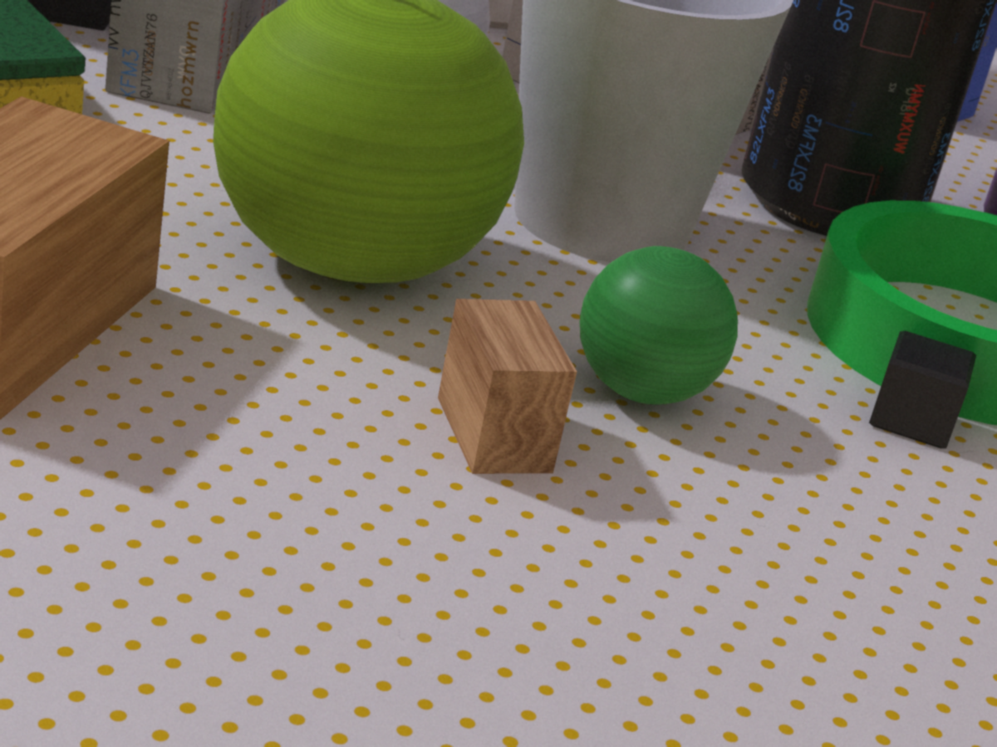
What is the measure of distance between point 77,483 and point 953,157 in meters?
0.391

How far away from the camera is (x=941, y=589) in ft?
1.307

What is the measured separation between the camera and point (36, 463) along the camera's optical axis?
1.239ft

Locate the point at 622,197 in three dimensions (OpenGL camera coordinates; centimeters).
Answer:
(3.6, 5.1, -50.3)

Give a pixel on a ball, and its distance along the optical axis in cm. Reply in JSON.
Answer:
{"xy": [658, 325], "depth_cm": 42.3}

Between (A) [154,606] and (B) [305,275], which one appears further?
(B) [305,275]

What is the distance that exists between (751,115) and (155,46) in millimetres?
214

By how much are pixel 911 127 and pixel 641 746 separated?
272 mm

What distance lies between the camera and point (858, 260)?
49.0cm

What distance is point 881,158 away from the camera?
0.543m

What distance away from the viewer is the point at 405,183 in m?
0.433

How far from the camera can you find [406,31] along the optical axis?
43.8cm

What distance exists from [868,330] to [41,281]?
0.221m

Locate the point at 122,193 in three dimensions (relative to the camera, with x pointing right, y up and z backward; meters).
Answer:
(-0.089, 0.043, -0.416)

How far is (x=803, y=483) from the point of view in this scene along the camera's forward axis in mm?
428

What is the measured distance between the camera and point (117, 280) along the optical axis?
42.9cm

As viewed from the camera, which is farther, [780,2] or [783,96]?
[783,96]
